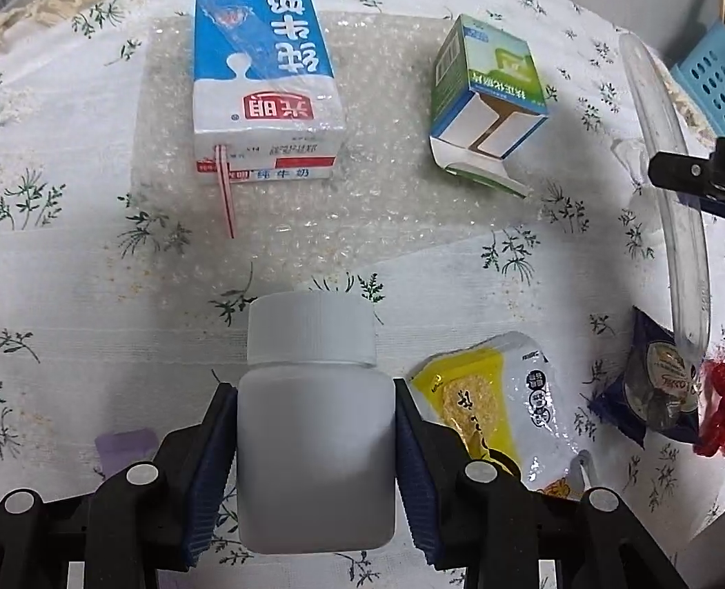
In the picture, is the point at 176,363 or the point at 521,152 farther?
the point at 521,152

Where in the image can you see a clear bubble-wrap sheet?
(314, 214)

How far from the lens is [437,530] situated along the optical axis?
6.8 centimetres

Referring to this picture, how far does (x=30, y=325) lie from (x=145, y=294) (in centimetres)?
6.0

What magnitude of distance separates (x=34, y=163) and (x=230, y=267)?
132mm

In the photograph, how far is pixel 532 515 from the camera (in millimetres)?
67

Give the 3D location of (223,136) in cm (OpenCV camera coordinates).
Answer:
(-5.5, -6.4, 15.7)

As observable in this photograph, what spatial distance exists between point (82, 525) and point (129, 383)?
11.0 cm

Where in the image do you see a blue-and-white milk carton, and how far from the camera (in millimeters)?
(262, 83), 166 millimeters

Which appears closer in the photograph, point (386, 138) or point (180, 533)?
point (180, 533)

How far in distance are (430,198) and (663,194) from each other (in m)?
0.134

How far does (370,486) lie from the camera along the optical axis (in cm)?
9.6

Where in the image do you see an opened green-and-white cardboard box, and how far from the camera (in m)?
(486, 107), 0.199 m

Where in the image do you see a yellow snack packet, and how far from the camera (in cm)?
(493, 407), 18.9 cm

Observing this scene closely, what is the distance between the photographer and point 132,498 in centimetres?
6.3

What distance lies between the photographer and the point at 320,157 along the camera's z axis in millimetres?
187

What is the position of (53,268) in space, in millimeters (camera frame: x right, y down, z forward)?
(-145, -13, 162)

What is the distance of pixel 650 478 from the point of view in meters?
0.212

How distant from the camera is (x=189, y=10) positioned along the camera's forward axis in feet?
0.760

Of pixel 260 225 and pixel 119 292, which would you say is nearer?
pixel 119 292

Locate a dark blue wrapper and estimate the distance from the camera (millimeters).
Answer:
[652,386], 202 millimeters

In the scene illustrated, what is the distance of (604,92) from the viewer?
32.9 cm
